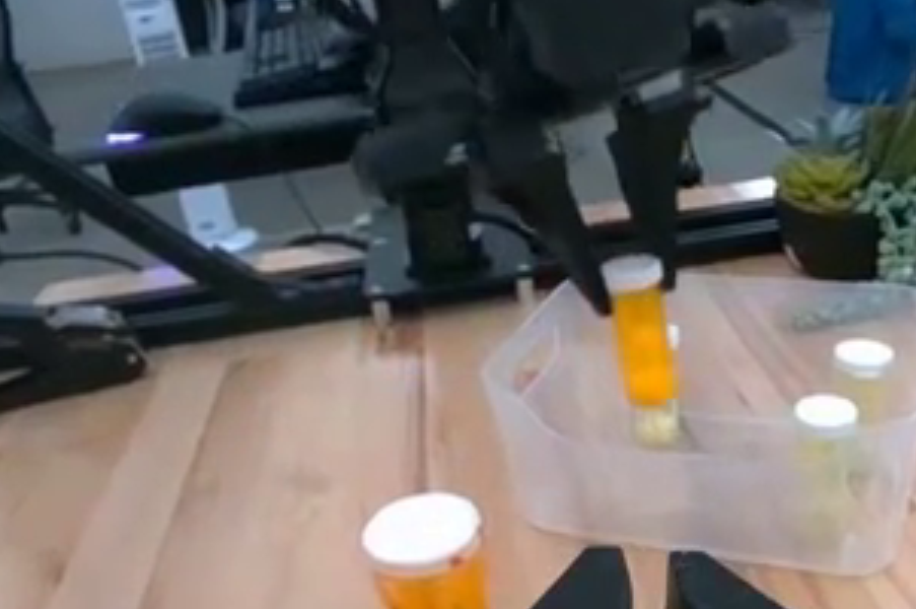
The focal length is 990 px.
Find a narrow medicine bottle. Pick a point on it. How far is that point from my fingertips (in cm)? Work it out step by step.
Where the fingertips would meet: at (657, 585), depth ≈ 10.9 cm
Narrow medicine bottle: at (643, 345), depth ≈ 42.1 cm
Ahead = object depth - fingertip depth = 42.1 - 10.9 = 31.2 cm
Right of the fingertips ≈ 2.4 cm
Down from the fingertips ≈ -4.9 cm
Distance = √(ahead² + right² + down²) = √(31.2² + 2.4² + (-4.9)²) = 31.7 cm
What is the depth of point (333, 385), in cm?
63.3
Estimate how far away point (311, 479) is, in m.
0.536
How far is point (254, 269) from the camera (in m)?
0.732
